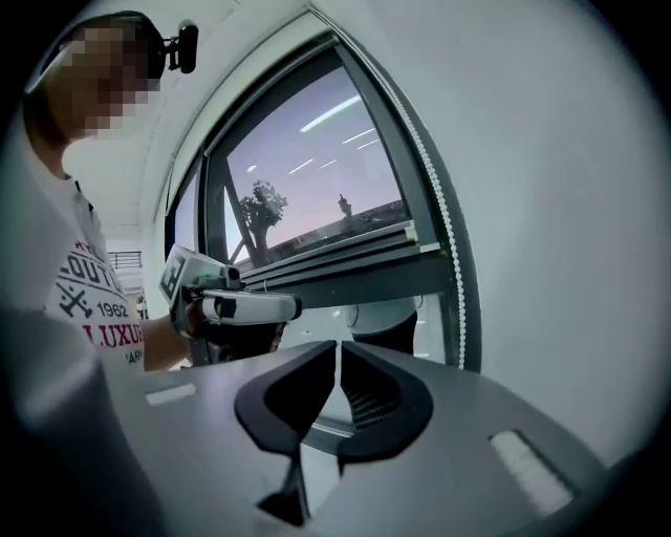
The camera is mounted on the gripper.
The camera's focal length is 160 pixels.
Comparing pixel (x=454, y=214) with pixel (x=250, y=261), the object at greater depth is pixel (x=250, y=261).
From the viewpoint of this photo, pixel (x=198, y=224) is fifty-eight centimetres away.
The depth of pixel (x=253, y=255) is forty-nine centimetres.
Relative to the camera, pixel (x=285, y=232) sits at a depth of forty-three centimetres.
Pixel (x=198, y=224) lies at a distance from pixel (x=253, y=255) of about thirty-nine centimetres.
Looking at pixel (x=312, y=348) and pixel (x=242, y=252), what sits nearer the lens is pixel (x=312, y=348).
